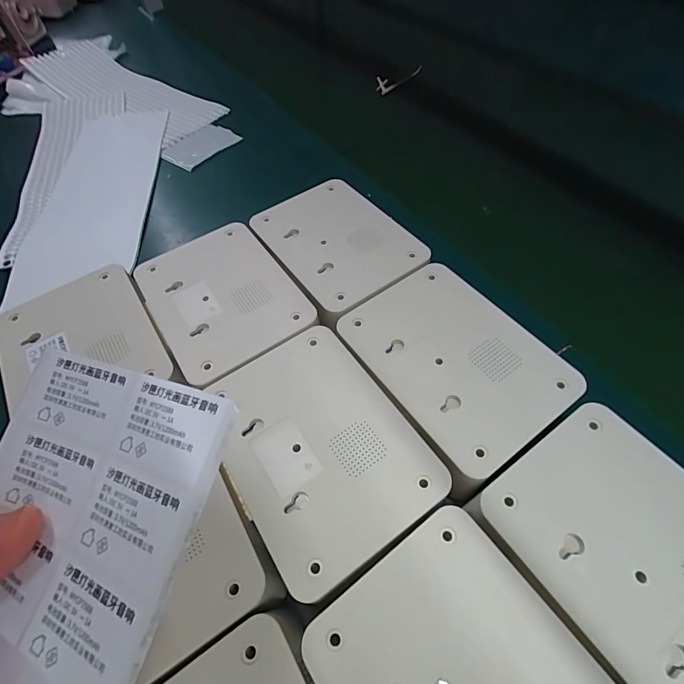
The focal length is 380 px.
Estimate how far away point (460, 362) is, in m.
0.246
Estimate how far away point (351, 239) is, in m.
0.315
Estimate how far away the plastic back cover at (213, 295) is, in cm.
29.4
